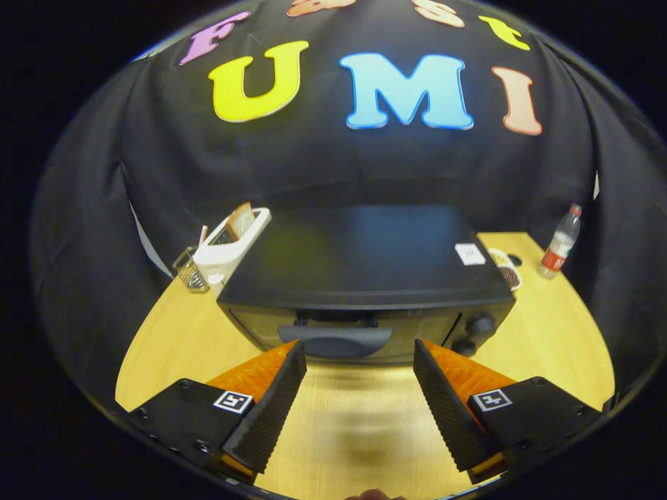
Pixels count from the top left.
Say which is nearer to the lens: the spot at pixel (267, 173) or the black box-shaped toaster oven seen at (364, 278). black box-shaped toaster oven seen at (364, 278)
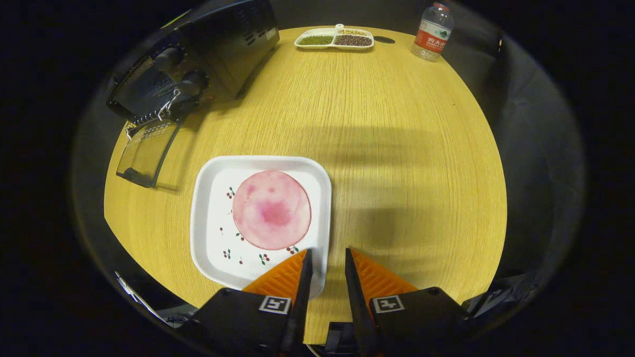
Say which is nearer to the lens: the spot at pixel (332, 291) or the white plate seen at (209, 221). spot at pixel (332, 291)
